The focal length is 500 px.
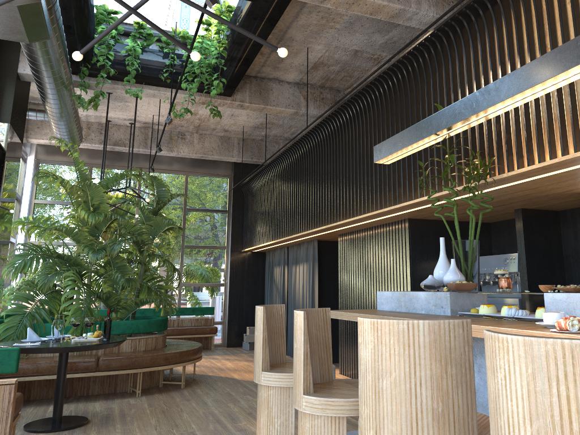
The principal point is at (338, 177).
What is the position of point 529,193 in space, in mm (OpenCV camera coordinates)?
(1686, 147, 4430)

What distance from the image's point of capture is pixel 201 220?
36.8ft

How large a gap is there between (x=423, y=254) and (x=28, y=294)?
4797 millimetres

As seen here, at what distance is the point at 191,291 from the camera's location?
35.5ft

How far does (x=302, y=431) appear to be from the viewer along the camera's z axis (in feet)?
8.30

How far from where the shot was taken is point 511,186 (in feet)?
13.4

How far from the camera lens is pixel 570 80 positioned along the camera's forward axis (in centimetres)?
269

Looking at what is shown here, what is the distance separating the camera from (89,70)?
21.7ft

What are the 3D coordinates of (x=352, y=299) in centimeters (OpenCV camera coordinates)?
(20, 173, 714)

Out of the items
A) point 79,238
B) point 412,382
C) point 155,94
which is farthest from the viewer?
point 155,94

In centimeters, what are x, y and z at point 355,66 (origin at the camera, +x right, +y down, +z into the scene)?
(27, -165, 749)

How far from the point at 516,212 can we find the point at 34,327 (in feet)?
18.5

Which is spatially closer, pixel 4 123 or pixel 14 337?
pixel 14 337

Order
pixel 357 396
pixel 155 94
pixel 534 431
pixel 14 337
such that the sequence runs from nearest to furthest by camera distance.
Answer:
pixel 534 431 < pixel 357 396 < pixel 14 337 < pixel 155 94

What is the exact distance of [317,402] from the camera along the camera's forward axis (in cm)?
243

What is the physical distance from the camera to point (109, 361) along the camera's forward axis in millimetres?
5719

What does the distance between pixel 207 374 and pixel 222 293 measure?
12.3ft

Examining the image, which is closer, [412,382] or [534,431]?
[534,431]

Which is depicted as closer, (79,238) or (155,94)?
(79,238)

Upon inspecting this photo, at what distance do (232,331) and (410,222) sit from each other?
6.38 metres

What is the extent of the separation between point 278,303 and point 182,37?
546 centimetres

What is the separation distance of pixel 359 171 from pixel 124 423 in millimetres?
3566

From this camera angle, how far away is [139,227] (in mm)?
7327
